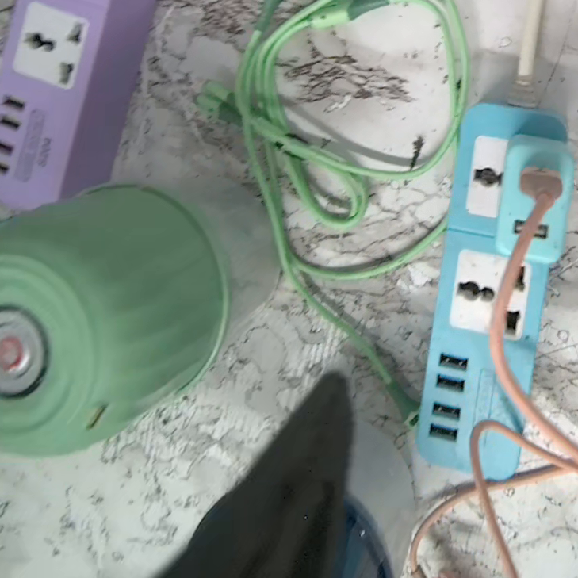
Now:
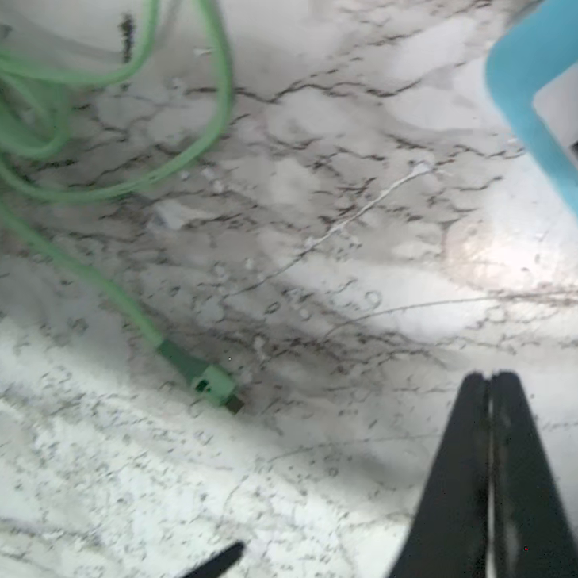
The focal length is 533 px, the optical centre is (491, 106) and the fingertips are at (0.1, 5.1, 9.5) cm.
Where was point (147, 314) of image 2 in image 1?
[380, 355]
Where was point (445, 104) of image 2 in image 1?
out of view
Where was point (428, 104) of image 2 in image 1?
out of view
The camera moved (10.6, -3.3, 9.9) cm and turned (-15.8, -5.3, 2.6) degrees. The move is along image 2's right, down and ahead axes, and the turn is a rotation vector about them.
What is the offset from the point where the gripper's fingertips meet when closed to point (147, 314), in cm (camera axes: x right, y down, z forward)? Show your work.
Same point in image 1: (380, 355)
Lens distortion: small
Corrected for the turn = (380, 355) rotated by (15.8, 5.3, -2.6) degrees = (445, 194)
Disparity in x = 445 - 147 = 298 px
Pixels from centre = 445 - 491 = -46 px
Depth = (focal length * move right - pixels from centre * move ahead) / disparity = (533 * 10.6 - (-46) * 9.9) / 298 = (5649.8 - (-455.4)) / 298 = 6105.2 / 298 = 20.5 cm
Right of the camera ~ -13.2 cm
Down from the camera ~ 7.5 cm
Offset = (right, down, depth) - fingertips = (-13.2, 7.5, 20.5) - (0.1, 5.1, 9.5) = (-13.3, 2.4, 11.0) cm
Is that point where the fingertips would close? no
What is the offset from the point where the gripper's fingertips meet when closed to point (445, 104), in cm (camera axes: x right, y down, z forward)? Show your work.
Same point in image 1: out of view, so can't triangulate
Estimated depth ~ 16.0 cm
Right of the camera = (x - centre x) * depth / focal length = (445 - 491) * 16.0 / 533 = -1.4 cm
Down from the camera = (y - centre y) * depth / focal length = (104 - 106) * 16.0 / 533 = -0.1 cm
Offset = (right, down, depth) - fingertips = (-1.4, -0.1, 16.0) - (0.1, 5.1, 9.5) = (-1.5, -5.2, 6.5) cm
Is that point where the fingertips would close? no
